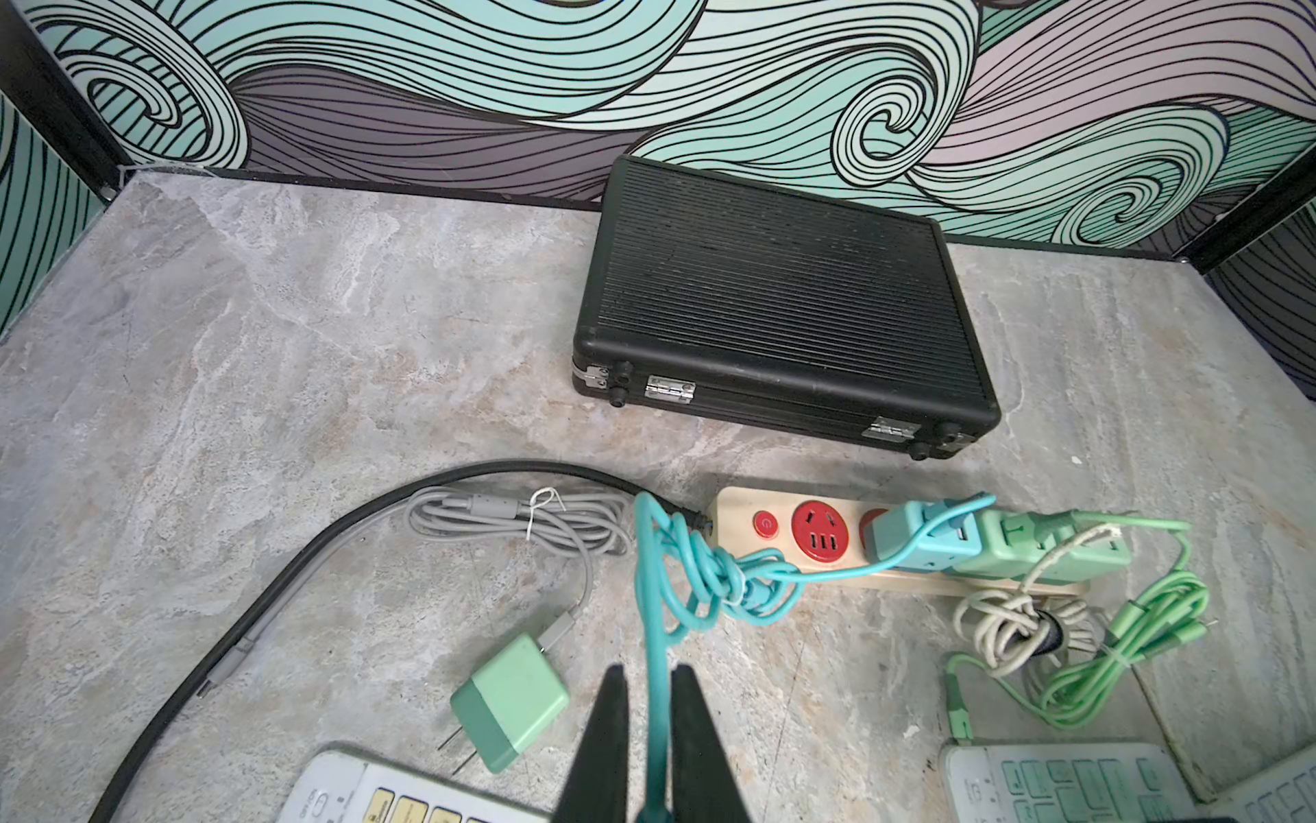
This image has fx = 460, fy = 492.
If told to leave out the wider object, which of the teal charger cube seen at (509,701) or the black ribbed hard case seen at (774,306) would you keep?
the teal charger cube
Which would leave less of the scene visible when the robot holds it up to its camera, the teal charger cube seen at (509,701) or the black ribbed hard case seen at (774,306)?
the black ribbed hard case
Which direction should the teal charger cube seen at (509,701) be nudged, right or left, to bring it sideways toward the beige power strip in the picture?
right
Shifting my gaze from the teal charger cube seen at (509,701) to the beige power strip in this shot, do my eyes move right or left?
right
